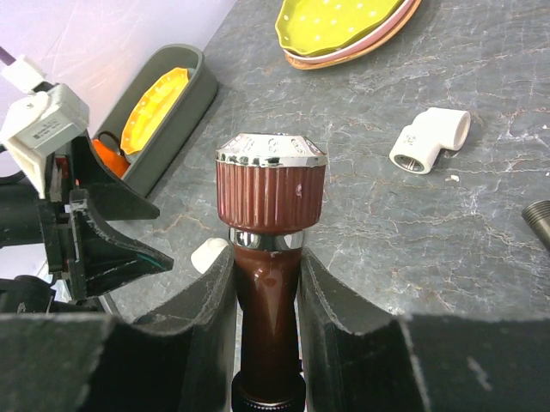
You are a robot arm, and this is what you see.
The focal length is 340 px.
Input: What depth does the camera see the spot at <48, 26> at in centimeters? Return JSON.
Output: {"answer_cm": 60.5}
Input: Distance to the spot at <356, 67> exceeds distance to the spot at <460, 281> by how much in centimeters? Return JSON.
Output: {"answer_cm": 16.4}
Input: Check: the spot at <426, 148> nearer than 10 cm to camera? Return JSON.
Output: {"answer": false}
